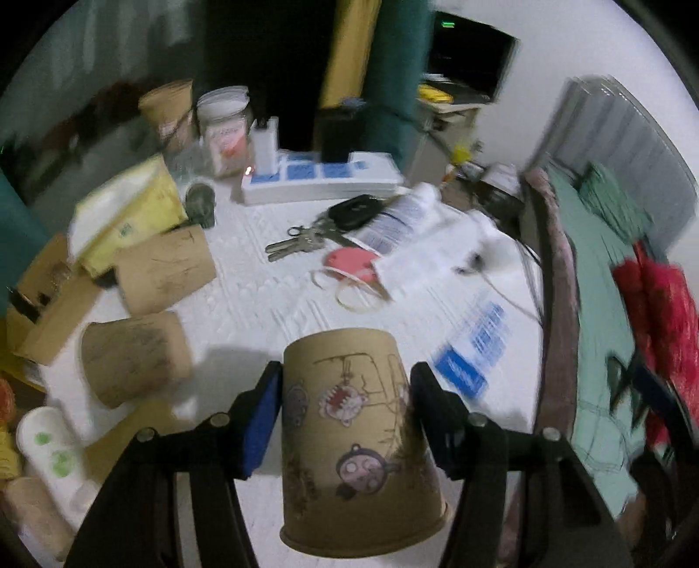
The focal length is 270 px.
[request] When you look at this photo, can you tell me which of the two, the power strip seen at 323,184 or the white tablecloth seen at 262,306, is positioned farther away from the camera that took it?
[reply] the power strip
[request] From where this photo was taken, how far away is the jar seen at 225,127 in cm?
[reply] 26.8 centimetres
[request] Judge whether the tissue pack seen at 127,214 lies more than 30 centimetres away from the camera.
[reply] nope
[request] How far is the brown paper cup seen at 350,437 from where the picture was taken in cm?
[reply] 7.2 centimetres
